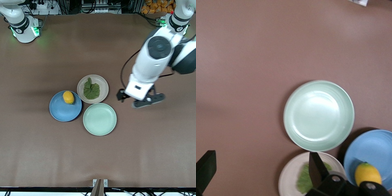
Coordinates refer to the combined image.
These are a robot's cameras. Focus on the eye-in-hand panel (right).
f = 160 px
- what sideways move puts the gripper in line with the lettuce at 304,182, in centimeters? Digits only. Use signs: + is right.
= 10.3
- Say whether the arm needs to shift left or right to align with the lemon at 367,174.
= right
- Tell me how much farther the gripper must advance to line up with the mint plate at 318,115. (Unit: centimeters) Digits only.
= 28.8
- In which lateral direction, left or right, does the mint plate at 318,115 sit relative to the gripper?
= right
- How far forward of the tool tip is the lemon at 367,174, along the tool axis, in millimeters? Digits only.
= 251
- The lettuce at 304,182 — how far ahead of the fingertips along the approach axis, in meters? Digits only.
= 0.282
